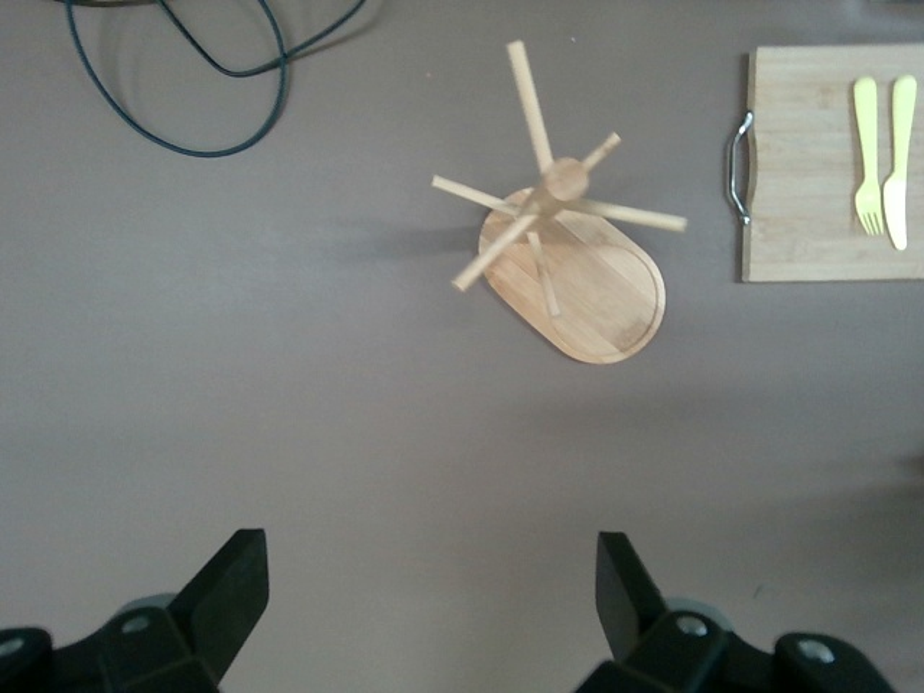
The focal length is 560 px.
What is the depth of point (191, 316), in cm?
60.5
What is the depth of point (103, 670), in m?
0.096
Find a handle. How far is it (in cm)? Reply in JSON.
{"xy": [748, 116], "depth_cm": 57.7}
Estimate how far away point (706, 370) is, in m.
0.617
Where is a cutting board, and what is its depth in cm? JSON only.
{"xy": [803, 234], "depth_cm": 58.7}
